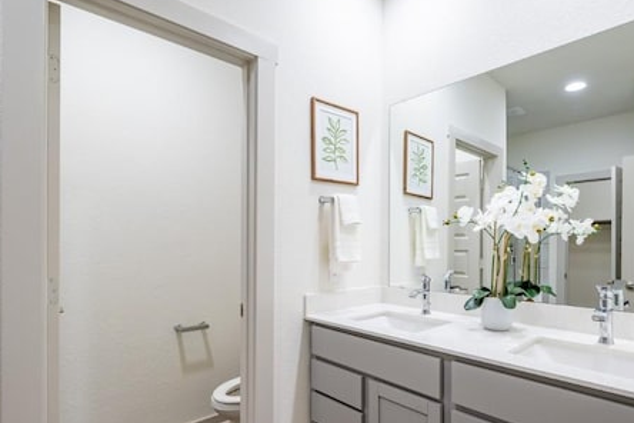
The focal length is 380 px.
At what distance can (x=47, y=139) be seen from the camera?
1.32m

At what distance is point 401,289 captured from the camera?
2.11 m

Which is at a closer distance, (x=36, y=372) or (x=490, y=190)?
(x=36, y=372)

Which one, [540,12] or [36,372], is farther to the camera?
[540,12]

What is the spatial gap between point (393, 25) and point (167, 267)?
6.48 ft

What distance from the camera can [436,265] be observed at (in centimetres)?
198

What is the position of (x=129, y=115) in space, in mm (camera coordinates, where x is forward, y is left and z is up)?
(2343, 1058, 540)

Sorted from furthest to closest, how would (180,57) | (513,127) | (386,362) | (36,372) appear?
(180,57), (513,127), (386,362), (36,372)

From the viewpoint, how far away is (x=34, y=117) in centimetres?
124

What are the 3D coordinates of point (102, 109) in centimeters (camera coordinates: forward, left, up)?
(225, 116, 55)

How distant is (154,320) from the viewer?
2.33m

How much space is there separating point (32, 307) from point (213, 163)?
1.60m

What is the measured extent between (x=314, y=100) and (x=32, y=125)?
1138 millimetres

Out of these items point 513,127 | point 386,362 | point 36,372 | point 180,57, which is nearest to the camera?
point 36,372

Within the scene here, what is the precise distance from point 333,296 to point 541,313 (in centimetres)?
97

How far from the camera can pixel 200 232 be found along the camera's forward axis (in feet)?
8.48

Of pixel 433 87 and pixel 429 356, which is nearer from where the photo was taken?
pixel 429 356

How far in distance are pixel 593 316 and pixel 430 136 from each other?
46.3 inches

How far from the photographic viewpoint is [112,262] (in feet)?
7.28

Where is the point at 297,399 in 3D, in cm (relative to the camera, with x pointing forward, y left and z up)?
(179, 9, -91)

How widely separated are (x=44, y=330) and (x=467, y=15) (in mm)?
2161

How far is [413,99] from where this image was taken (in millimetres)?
2123

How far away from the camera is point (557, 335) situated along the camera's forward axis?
4.55ft
